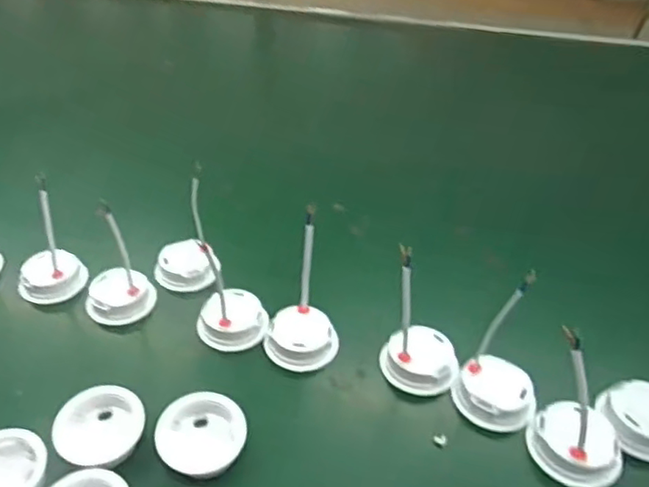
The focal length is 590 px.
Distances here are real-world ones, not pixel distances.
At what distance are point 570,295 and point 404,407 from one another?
908 mm

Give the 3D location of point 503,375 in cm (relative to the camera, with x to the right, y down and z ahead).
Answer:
(16.0, 11.9, 54.0)

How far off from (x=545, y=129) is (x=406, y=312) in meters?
1.137

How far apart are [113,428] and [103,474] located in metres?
0.067

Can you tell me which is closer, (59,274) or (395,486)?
(395,486)

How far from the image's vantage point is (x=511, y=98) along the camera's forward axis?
5.167ft

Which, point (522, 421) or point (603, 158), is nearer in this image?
point (522, 421)

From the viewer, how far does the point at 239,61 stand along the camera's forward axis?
1793 mm

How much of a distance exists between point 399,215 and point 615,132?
2.112 feet

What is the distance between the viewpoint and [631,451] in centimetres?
50.1

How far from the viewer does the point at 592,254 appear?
1.337 metres

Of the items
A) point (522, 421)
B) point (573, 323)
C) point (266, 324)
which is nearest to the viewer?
point (522, 421)

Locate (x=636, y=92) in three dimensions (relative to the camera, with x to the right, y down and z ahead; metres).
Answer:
(0.672, -0.327, 1.315)

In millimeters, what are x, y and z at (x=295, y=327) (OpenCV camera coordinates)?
(-29, 83, 575)

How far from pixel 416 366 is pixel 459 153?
1.243m

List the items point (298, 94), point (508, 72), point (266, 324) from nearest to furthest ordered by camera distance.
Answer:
point (266, 324), point (508, 72), point (298, 94)

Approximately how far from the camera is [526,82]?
1537 millimetres

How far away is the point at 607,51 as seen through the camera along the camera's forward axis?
54.13 inches

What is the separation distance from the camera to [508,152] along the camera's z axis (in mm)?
1579

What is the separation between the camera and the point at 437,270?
1.668 m

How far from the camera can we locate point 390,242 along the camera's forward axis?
5.917 ft

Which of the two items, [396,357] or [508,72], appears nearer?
[396,357]

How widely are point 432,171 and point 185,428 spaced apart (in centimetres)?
139.8
